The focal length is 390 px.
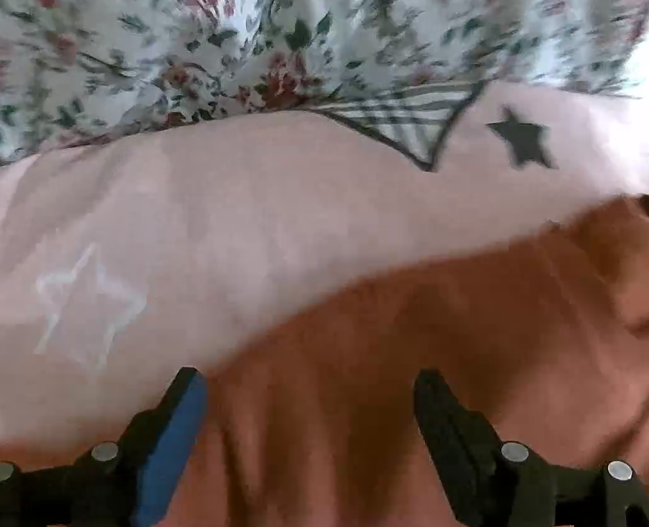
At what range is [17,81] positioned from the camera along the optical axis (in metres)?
0.163

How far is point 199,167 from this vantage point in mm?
190

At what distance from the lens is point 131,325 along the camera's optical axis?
15.8 centimetres

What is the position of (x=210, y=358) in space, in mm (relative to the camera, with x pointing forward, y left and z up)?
(158, 49, -41)

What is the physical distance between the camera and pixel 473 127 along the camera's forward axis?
0.700 ft

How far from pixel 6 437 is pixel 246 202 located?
0.571 feet

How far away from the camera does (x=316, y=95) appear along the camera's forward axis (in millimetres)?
216

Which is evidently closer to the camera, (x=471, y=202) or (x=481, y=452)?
(x=481, y=452)

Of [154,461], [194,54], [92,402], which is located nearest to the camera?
[154,461]

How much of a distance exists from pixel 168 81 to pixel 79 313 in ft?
0.466

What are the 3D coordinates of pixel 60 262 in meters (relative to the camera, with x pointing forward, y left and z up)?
(0.163, 0.132, 0.001)

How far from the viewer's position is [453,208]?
0.193 metres

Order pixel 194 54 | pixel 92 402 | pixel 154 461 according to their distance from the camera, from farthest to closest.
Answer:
pixel 194 54
pixel 92 402
pixel 154 461

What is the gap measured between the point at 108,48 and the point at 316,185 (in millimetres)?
145

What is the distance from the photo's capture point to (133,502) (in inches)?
2.29

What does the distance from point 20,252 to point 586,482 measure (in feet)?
0.815

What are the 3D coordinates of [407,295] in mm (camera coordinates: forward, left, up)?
(156, -34, -13)

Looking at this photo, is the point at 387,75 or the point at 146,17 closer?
the point at 146,17

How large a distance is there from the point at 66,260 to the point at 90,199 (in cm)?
3.6

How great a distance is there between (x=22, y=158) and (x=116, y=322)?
13.9 centimetres

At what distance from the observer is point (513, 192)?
0.200 meters

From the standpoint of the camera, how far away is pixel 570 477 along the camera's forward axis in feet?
0.210
